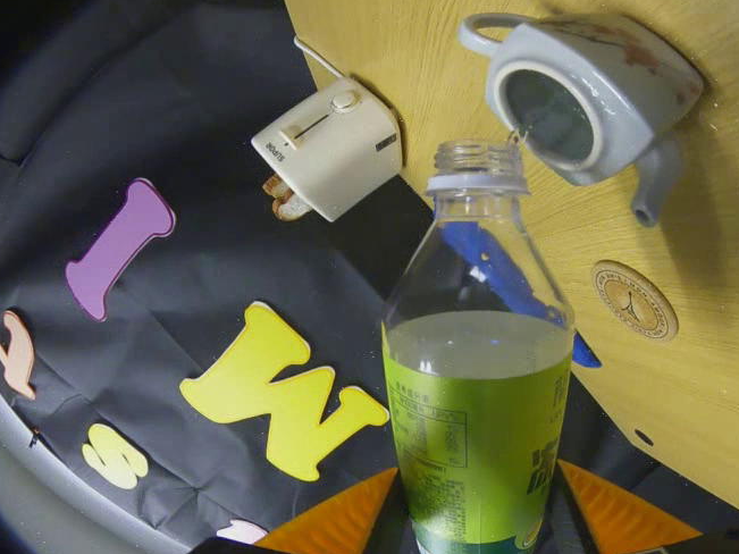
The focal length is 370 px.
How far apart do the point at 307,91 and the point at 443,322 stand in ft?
2.222

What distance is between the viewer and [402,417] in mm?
93

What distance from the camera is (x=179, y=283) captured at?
2.040 feet

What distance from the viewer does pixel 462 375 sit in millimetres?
80

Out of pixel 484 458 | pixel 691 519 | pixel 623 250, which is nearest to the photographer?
pixel 484 458

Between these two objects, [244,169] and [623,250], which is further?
[244,169]

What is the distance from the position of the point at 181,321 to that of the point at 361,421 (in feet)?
1.318

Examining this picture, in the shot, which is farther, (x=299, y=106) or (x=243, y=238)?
(x=243, y=238)

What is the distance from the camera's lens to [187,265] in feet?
2.034

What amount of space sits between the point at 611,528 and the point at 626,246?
0.228 metres

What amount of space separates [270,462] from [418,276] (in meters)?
0.713

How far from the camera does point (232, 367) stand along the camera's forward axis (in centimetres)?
62.3

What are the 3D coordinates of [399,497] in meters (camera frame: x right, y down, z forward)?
(0.005, 0.087, 0.106)

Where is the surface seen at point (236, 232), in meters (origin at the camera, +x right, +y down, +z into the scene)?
(-0.239, -0.093, 0.613)

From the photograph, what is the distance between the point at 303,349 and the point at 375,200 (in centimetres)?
30.6

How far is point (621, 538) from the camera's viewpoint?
51mm

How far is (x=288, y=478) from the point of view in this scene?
24.70 inches

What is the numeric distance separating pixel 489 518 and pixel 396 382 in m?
0.059

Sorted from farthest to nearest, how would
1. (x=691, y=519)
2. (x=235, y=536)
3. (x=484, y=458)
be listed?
1. (x=235, y=536)
2. (x=691, y=519)
3. (x=484, y=458)

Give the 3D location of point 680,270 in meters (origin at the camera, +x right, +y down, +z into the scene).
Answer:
(0.196, -0.012, 0.170)

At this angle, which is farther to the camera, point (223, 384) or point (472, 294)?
point (223, 384)

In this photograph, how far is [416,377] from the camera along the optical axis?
3.40 inches

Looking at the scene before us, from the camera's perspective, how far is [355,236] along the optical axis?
59.7cm
